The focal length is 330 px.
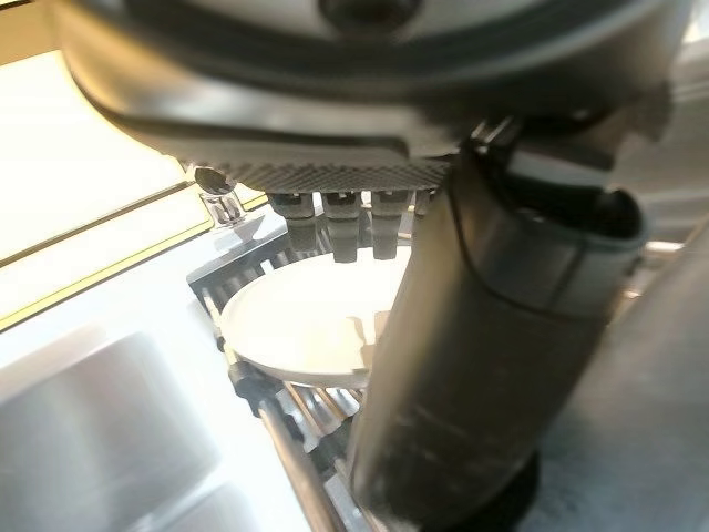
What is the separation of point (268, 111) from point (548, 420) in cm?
7.2

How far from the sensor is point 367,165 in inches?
2.55

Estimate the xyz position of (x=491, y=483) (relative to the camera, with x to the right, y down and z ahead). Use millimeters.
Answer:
(25, 42, 70)

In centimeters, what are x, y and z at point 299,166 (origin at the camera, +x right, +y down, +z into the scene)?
(-1.5, -2.3, 6.8)

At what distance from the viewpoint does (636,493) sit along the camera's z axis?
0.210 ft

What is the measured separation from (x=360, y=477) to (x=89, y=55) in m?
0.097

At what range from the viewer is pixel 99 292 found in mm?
331

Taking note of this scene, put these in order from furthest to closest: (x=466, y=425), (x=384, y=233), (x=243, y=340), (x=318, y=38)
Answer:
(x=243, y=340) > (x=384, y=233) > (x=466, y=425) > (x=318, y=38)

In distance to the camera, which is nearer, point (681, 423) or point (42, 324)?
point (681, 423)

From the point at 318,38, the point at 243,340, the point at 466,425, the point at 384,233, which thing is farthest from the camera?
the point at 243,340

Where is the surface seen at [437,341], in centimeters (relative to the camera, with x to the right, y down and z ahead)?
(1.2, 1.1, 6.1)

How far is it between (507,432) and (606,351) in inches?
1.70

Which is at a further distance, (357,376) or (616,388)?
(357,376)

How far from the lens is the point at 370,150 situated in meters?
0.058

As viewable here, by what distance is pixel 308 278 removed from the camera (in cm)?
29.7

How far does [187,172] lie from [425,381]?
1.402 feet

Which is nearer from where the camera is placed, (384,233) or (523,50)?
(523,50)

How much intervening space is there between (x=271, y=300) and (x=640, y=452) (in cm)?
25.2

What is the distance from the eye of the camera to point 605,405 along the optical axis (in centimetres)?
7.7

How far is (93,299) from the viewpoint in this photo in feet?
1.076

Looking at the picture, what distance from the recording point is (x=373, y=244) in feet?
0.512

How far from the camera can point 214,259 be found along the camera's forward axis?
0.373 meters

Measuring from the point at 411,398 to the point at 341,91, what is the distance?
0.056 meters
